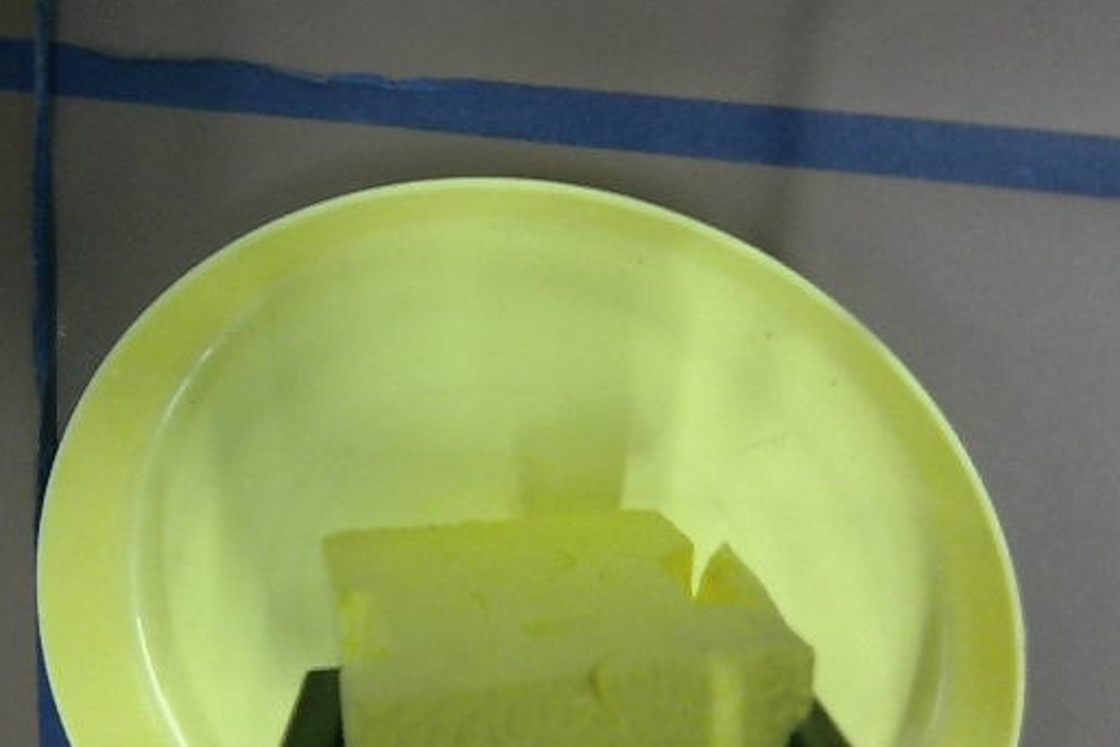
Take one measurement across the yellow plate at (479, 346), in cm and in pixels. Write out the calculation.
Real span: about 18.3 cm
Opposite edges: (44, 527), (977, 479)
Span in the image = sqrt((977 - 44)^2 + (527 - 479)^2) = 934 px
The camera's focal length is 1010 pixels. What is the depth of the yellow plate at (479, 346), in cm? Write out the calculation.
Depth = focal length * real span / span in the image = 1010 * 18.3 / 934 = 19.8 cm
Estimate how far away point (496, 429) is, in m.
0.204
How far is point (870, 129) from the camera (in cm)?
18.2
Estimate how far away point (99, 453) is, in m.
0.208
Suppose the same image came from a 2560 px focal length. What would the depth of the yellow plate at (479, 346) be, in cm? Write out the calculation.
Depth = focal length * real span / span in the image = 2560 * 18.3 / 934 = 50.2 cm
